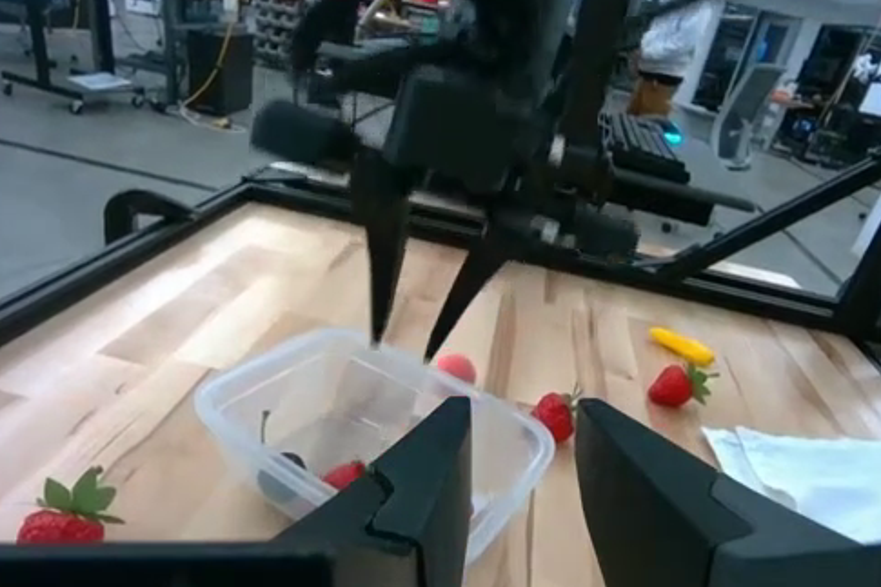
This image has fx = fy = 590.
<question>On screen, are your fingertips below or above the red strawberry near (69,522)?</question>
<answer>above</answer>
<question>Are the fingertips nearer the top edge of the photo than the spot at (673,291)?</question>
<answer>no</answer>
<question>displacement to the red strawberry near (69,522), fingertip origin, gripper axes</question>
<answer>left: 19.7cm / down: 12.5cm / forward: 12.5cm</answer>
